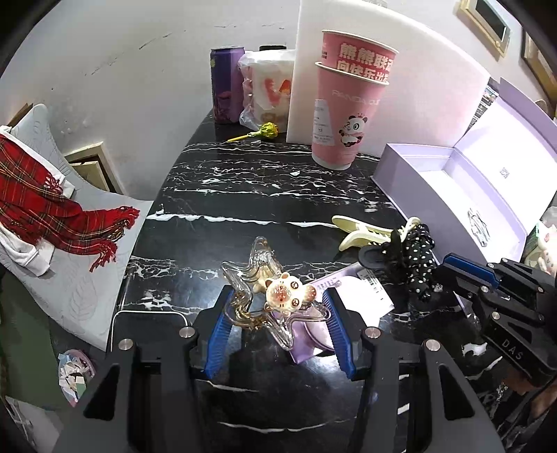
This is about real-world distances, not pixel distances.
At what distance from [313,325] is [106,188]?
0.851 meters

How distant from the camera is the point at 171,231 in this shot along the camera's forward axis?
0.632 ft

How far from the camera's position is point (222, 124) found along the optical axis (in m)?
0.334

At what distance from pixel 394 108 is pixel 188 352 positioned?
356 millimetres

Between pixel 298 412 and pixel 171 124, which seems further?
pixel 171 124

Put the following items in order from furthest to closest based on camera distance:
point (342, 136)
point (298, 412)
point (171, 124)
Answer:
point (171, 124), point (342, 136), point (298, 412)

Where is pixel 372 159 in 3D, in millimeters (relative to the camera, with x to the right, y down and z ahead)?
(151, -122, 302)

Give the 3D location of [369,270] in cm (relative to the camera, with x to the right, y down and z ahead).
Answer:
(7.7, 2.9, 16.6)

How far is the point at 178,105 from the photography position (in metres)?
0.443

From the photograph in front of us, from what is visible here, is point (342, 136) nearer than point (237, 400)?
No

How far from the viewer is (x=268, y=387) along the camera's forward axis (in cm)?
12.1

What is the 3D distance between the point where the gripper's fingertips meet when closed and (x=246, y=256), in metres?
0.061

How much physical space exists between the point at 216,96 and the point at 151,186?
521 mm

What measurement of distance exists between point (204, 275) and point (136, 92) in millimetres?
578

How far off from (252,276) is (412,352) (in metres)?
0.082

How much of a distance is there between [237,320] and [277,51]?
32.5 cm

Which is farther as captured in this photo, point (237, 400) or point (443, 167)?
point (443, 167)

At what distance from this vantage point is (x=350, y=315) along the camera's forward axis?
0.088m

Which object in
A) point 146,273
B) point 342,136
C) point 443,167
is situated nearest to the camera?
point 146,273

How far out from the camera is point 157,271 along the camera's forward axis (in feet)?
0.545

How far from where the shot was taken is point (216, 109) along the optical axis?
31.5 centimetres

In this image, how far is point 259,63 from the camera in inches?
8.85

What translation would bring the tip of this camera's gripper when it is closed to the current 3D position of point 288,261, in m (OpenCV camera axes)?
(0.010, -0.012, 0.053)

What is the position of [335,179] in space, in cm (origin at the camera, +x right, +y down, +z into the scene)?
(7.3, -7.2, 25.8)

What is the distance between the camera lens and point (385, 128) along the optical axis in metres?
0.268

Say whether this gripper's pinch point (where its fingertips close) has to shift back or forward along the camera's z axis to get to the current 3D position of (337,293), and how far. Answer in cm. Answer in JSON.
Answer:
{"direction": "back", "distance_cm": 2.3}

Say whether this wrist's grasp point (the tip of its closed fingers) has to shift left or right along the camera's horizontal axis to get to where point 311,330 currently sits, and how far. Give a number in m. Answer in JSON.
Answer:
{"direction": "right", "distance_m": 0.022}
